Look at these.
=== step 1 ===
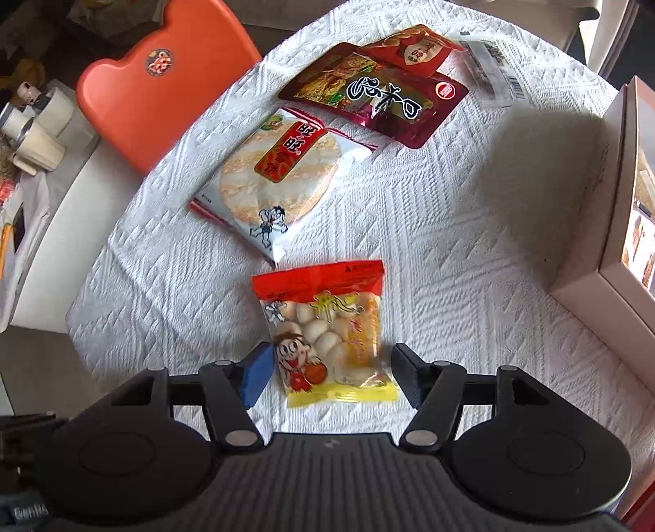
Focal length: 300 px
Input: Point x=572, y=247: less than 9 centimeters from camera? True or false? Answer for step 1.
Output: false
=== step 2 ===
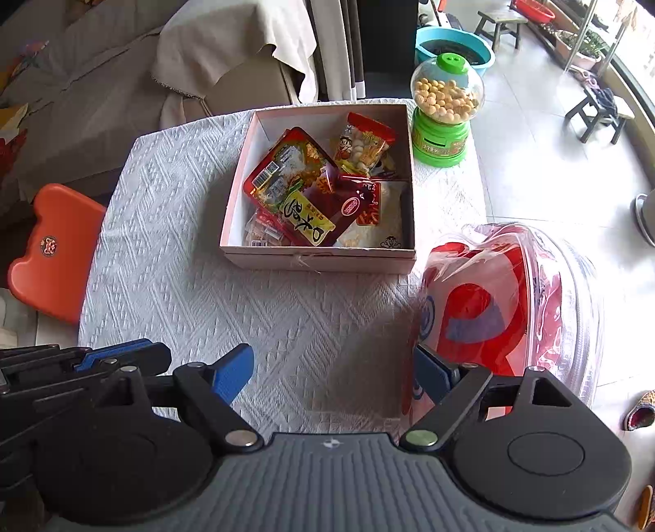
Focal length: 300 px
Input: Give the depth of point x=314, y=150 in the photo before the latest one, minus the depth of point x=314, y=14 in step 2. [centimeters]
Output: -49.3 centimeters
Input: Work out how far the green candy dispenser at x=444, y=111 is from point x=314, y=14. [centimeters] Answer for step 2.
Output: about 74.9 centimeters
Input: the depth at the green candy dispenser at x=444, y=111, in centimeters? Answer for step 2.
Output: about 28.2 centimeters
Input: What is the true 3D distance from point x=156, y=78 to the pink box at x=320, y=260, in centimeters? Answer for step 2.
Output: about 65.8 centimeters
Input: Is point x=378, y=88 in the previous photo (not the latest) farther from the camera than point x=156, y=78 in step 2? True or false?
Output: false
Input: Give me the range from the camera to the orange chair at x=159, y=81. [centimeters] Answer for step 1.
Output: about 39.2 centimeters
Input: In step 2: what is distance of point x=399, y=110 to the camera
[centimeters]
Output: about 32.6 centimeters
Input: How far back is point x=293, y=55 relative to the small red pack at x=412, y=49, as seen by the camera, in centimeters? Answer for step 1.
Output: about 4.3 centimeters
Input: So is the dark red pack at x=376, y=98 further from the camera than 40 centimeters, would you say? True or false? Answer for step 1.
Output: false
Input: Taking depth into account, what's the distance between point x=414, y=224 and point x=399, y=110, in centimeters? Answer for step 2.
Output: about 16.1 centimeters
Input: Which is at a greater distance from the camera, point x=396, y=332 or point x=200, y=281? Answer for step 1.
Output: point x=200, y=281
